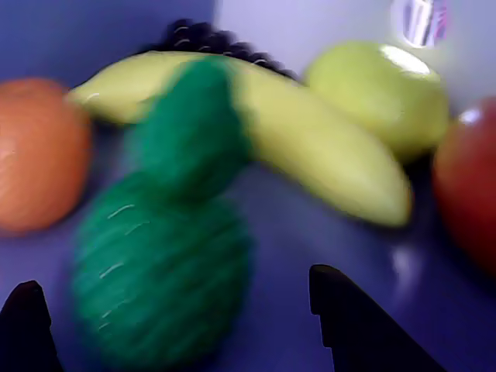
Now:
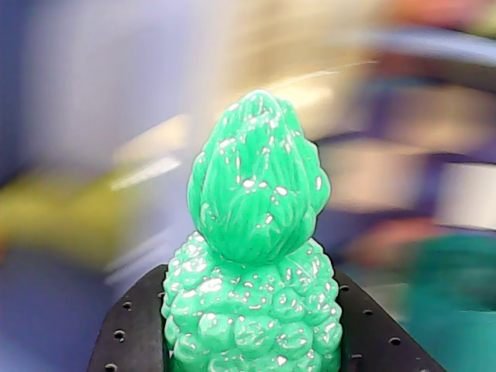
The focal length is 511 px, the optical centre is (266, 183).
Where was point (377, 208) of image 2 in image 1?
out of view
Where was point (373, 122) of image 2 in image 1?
out of view
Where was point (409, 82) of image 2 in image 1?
out of view
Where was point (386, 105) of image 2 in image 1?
out of view
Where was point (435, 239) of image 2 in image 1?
out of view
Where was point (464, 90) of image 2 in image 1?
out of view
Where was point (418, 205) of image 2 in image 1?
out of view
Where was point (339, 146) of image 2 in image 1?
out of view
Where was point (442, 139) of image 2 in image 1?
out of view
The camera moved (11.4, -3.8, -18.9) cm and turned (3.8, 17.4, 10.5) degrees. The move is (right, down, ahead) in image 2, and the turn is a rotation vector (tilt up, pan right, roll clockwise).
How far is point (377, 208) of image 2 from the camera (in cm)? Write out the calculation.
Match in image 1: out of view, so can't triangulate
Depth ≈ 41.8 cm
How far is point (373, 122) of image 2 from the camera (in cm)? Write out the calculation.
Match in image 1: out of view, so can't triangulate
Depth ≈ 39.7 cm
